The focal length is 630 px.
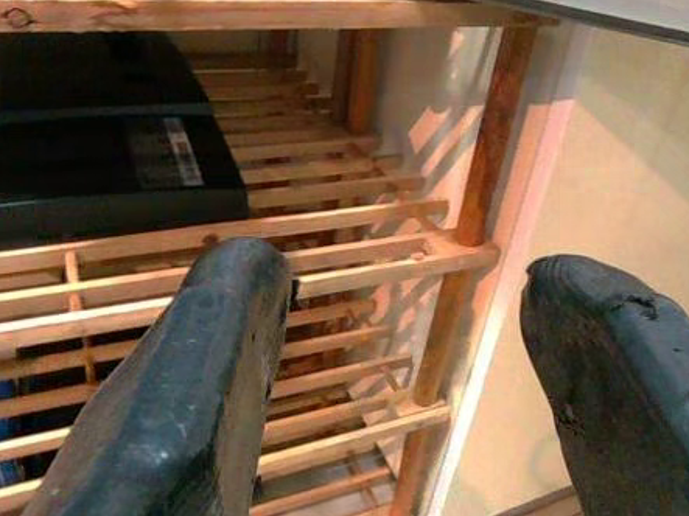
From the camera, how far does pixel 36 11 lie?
270mm

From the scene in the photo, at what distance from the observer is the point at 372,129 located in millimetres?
689

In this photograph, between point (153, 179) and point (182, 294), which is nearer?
point (182, 294)

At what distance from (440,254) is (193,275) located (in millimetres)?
437

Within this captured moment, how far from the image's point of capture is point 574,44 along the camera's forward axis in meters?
0.40

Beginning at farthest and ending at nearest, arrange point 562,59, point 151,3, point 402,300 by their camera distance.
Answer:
point 402,300
point 562,59
point 151,3

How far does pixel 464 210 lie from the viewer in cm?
51.3

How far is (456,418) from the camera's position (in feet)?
2.09

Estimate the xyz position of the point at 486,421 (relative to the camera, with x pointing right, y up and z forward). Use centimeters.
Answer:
(13.9, -16.1, 62.3)

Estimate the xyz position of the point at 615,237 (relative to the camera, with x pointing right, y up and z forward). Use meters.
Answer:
(0.228, 0.017, 0.521)

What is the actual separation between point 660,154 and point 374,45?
0.30 meters

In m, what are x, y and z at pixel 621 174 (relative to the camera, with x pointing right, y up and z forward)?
(0.216, 0.065, 0.480)

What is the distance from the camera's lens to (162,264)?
442 mm

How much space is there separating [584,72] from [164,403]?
412mm

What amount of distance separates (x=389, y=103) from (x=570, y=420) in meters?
0.59

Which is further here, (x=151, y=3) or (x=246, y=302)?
(x=151, y=3)

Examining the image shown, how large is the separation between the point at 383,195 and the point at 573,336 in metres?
0.54

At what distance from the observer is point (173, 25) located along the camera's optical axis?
0.29m

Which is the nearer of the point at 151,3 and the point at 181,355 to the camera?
the point at 181,355

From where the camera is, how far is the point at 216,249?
91mm

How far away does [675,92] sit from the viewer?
448mm

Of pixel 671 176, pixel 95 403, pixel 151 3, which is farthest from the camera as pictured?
pixel 671 176

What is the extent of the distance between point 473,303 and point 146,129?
0.31 meters
